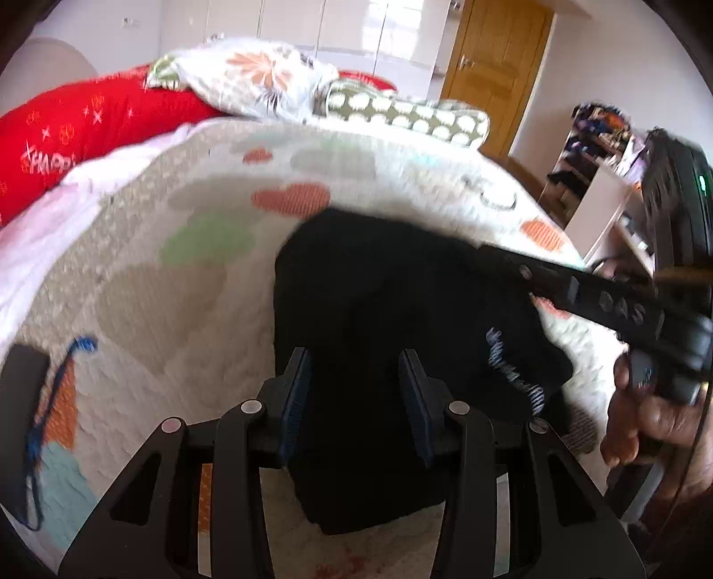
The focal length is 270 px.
Which one is deeper in the image, the spot at x=384, y=414 or the black pants at x=379, y=312? Return JSON.
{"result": "black pants at x=379, y=312"}

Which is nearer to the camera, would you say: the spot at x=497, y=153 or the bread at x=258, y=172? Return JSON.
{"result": null}

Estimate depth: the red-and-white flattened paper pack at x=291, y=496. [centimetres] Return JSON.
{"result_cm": null}

Measure how far the spot at x=203, y=214 and the spot at x=269, y=354 are from each other. [centimetres] Return JSON.
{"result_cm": 18.7}

camera to the quilt at x=187, y=276 distance pls
[centimetres] Return JSON.
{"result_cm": 20.0}

which one is more distant the spot at x=497, y=313 or the spot at x=284, y=443
Return JSON.
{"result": "spot at x=497, y=313"}

